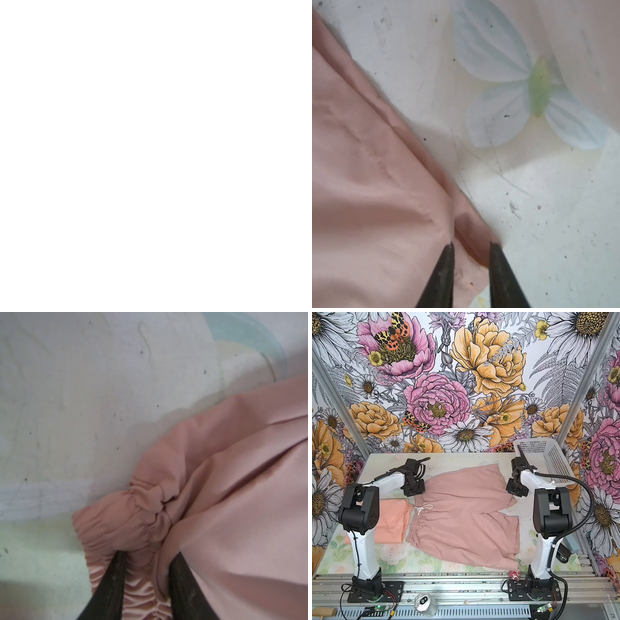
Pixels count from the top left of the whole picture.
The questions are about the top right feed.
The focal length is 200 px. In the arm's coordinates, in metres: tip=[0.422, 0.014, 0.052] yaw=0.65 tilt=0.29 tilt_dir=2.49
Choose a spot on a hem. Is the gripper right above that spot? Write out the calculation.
Hem: pixel (469, 224)
Spot straight below the gripper: (474, 211)
Gap right in the picture ≈ -0.003 m
Gap up in the picture ≈ -0.009 m
Picture right, in the arm's axes = (cos(yaw), sin(yaw)) = (cos(0.65), sin(0.65)) = (0.796, 0.605)
Picture up, in the arm's axes = (-sin(yaw), cos(yaw)) = (-0.605, 0.796)
Move = gap right · picture right + gap up · picture up = -0.003 · (0.796, 0.605) + (-0.009) · (-0.605, 0.796) = (0.003, -0.009) m
Target = tip + move = (0.422, 0.014) + (0.003, -0.009) = (0.425, 0.005) m
Distance to move = √(0.003² + (-0.009)²) = 0.009 m
Lined up (within 0.02 m)? 0.009 < 0.02, so yes
